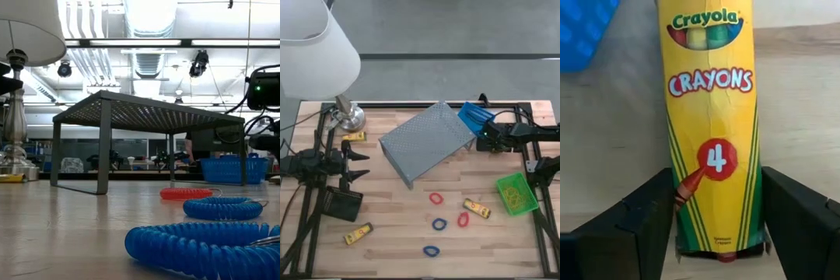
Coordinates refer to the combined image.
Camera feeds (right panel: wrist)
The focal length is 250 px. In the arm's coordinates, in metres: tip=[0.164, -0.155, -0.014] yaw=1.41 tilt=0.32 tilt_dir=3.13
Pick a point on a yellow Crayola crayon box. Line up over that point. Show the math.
Yellow Crayola crayon box: at (715, 133)
Spot straight below the gripper: (723, 182)
Offset right in the image ≈ -0.004 m
Offset up in the image ≈ 0.022 m
Image right, in the arm's axes = (cos(yaw), sin(yaw)) = (cos(1.41), sin(1.41)) = (0.160, 0.987)
Image up, in the arm's axes = (-sin(yaw), cos(yaw)) = (-0.987, 0.160)
Move = offset right × image right + offset up × image up = -0.004 × (0.160, 0.987) + 0.022 × (-0.987, 0.160) = (-0.022, 0.000) m
Target = tip + move = (0.164, -0.155) + (-0.022, 0.000) = (0.142, -0.155) m
Distance to move = √((-0.022)² + 0.000²) = 0.022 m
Lined up before the move (within 0.02 m)? 0.022 ≥ 0.02, so no
